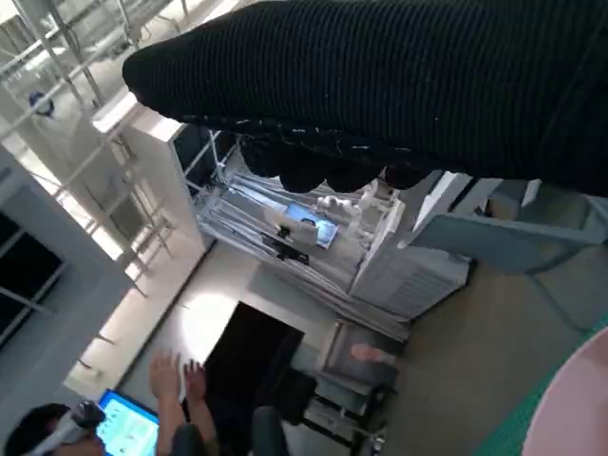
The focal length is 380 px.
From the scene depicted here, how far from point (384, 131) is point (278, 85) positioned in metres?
0.023

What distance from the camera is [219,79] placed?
79 mm

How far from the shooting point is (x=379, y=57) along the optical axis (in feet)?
0.217

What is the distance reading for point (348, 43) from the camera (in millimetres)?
68

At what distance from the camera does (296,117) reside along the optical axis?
0.250 feet

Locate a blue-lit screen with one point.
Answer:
(129, 424)

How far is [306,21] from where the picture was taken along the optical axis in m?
0.071

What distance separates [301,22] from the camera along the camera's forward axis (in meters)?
0.071

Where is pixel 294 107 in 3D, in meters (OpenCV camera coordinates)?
(-0.002, -0.023, 0.075)

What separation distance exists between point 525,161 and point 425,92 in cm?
2.0

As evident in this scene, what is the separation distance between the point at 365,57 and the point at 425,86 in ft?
0.038

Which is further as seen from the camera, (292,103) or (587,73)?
(292,103)

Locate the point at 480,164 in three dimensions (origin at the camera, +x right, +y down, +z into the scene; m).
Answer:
(0.031, -0.011, 0.066)

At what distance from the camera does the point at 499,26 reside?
57mm

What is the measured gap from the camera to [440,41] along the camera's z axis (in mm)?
61
